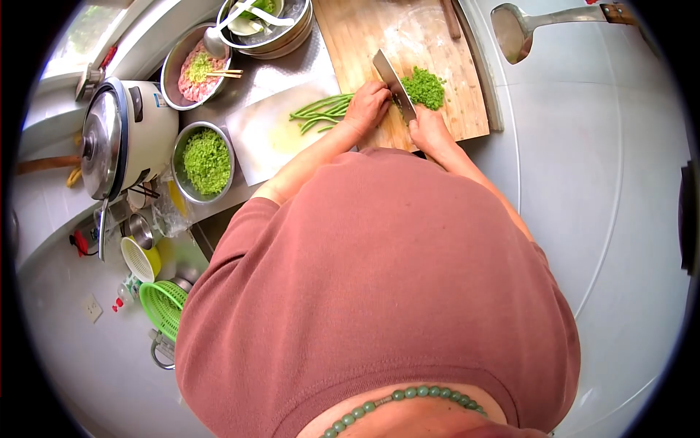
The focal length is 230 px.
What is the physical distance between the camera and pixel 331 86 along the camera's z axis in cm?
44.9

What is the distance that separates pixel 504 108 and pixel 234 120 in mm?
671

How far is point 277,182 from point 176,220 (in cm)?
47.7

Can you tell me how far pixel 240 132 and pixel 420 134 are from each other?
41.7cm

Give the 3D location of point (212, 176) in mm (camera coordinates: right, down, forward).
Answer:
(-360, -106, 476)

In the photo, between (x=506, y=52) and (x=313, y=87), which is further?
(x=313, y=87)

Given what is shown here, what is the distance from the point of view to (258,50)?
326mm

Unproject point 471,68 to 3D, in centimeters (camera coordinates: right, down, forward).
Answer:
(29.0, -37.4, 41.5)

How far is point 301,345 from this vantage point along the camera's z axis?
0.12 m

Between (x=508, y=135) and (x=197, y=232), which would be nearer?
(x=508, y=135)

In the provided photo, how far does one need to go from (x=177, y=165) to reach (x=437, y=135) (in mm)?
630

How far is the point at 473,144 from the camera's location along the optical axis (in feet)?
1.99

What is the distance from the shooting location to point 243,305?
14.3cm

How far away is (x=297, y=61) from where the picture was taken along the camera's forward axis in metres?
0.42

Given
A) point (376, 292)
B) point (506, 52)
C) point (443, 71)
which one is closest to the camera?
point (376, 292)

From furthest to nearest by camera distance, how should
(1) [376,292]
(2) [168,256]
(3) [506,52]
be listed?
(2) [168,256] → (3) [506,52] → (1) [376,292]

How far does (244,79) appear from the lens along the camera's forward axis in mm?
431

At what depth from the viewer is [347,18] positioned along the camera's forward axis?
0.36 m

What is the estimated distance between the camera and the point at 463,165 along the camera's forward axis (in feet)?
1.09

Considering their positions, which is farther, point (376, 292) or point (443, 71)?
point (443, 71)

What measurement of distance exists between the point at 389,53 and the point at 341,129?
0.23m

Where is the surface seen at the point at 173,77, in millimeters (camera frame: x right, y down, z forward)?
(-482, -373, 351)

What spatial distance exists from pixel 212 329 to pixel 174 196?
58.1cm
